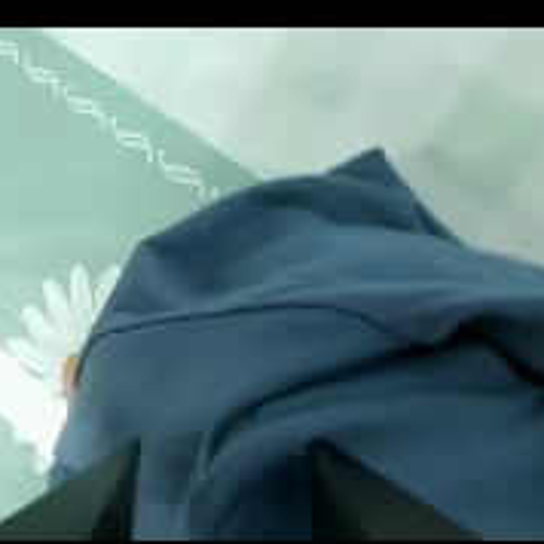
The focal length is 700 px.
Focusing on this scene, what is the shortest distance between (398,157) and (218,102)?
3.61 inches

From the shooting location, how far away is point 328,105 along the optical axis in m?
0.308

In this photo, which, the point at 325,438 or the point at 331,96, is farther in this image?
the point at 331,96

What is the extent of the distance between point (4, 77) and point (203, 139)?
14.2 centimetres

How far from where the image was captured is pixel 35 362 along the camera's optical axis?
380mm

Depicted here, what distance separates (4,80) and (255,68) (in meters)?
0.161

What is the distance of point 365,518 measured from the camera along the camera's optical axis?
5.64 inches

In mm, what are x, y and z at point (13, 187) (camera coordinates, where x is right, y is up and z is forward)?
(-146, 48, 390)

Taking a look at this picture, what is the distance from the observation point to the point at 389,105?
297 millimetres

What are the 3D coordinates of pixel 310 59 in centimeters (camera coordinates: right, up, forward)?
(1.6, 9.2, 31.3)

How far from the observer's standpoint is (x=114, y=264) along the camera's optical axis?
1.169 feet

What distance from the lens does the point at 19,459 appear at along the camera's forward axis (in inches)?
15.07

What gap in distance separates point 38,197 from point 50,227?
1.9cm

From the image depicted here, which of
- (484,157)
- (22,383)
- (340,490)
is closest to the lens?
(340,490)

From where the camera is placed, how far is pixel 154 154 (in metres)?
0.348

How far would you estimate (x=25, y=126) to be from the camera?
1.270 feet

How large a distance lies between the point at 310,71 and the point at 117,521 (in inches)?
8.60

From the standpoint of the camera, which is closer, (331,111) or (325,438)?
(325,438)

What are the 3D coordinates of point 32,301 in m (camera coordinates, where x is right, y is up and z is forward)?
(-0.134, -0.016, 0.382)

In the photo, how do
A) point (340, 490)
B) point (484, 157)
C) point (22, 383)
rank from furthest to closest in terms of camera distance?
point (22, 383) > point (484, 157) > point (340, 490)

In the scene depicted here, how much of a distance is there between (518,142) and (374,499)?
172mm

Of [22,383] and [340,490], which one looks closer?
[340,490]

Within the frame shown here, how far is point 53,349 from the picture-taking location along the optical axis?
1.226 feet
